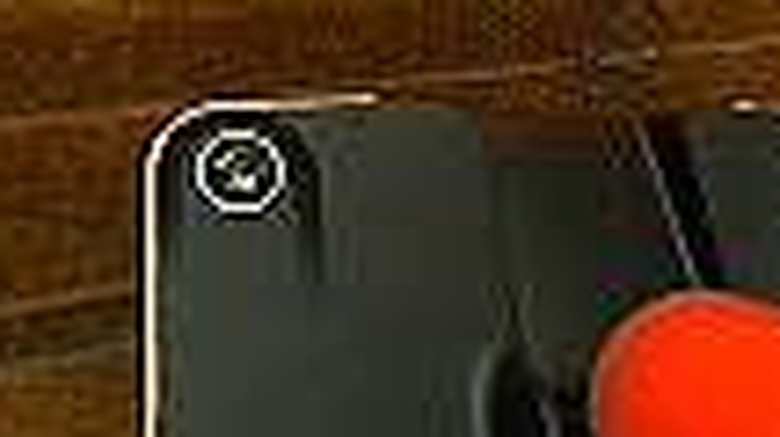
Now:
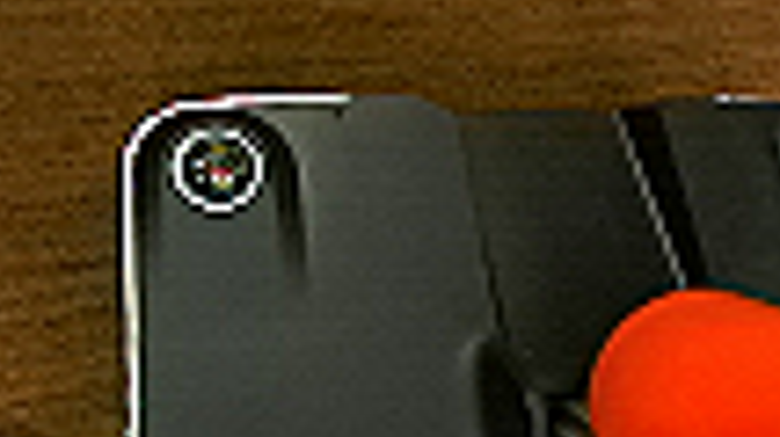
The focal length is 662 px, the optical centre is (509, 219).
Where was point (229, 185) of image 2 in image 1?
[251, 187]
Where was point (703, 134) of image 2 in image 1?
[725, 145]
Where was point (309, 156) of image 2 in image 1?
[331, 162]
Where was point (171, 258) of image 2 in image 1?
[191, 259]
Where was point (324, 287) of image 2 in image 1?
[342, 292]
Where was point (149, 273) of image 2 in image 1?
[170, 273]
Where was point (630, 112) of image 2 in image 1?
[652, 120]
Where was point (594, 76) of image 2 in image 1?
[615, 83]
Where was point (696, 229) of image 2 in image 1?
[715, 241]
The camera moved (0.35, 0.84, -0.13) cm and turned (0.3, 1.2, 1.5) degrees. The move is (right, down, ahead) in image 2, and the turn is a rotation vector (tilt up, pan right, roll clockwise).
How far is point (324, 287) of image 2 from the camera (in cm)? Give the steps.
Match in image 1: (342, 292)
Lens distortion: small
Corrected for the turn = (342, 292) rotated by (-0.3, -1.2, -1.5) degrees = (329, 300)
Parallax in y = 300 - 287 = 13 px
Pixels from centre = 300 - 219 = 81 px
Depth = (focal length · move down - pixels from centre · move ahead) / parallax = (662 · 0.84 - 81 · (-0.13)) / 13 = (556.08 - (-10.53)) / 13 = 566.61 / 13 = 43.6 cm
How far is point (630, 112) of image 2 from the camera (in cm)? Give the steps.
Match in image 1: (652, 120)
Lens distortion: small
Corrected for the turn = (652, 120) rotated by (-0.3, -1.2, -1.5) degrees = (635, 120)
Parallax in y = 120 - 112 = 8 px, too small to triangulate
Depth ≈ 64.0 cm
